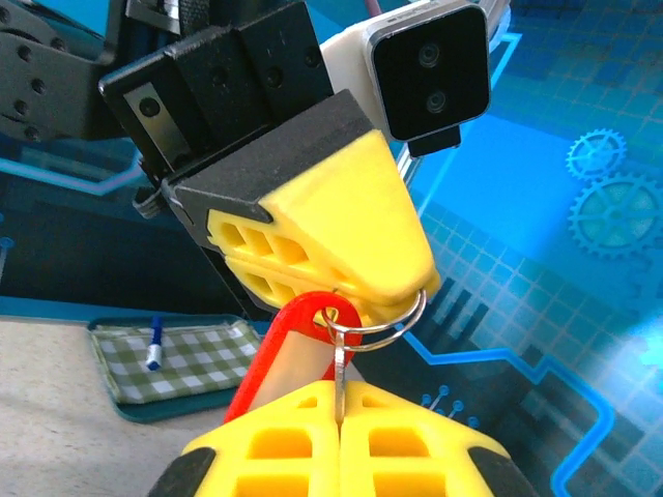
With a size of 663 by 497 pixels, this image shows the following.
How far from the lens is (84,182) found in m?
0.613

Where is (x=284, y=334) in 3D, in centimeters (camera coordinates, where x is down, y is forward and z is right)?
(2.0, 9.7, -1.2)

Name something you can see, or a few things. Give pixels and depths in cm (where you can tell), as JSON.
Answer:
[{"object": "thin grey metal key", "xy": [339, 364], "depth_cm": 8.0}, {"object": "silver keyring", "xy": [402, 325]}, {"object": "red tag", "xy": [278, 357], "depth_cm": 9.8}, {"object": "blue pen", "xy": [153, 343], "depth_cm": 64.8}, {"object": "green chequered pouch", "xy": [176, 357], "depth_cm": 66.5}]

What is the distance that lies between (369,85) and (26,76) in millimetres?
147

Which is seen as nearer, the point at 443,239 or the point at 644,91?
the point at 644,91

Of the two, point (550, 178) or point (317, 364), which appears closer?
point (317, 364)

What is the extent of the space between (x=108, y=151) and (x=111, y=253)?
0.176 metres

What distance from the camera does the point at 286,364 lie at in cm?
9.9

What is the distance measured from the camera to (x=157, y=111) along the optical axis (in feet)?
0.408

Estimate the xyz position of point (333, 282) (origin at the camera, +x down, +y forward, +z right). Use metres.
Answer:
(0.007, 0.094, 0.000)

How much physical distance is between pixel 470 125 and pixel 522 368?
1.521ft

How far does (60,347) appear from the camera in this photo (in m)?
0.584

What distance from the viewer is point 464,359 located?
28.09 inches

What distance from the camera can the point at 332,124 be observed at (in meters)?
0.109

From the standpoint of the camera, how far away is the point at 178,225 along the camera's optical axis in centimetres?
71.8

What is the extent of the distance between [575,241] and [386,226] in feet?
2.071

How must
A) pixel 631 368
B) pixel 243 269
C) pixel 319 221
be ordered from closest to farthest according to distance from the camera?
pixel 319 221 < pixel 243 269 < pixel 631 368

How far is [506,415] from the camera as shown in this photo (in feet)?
2.090
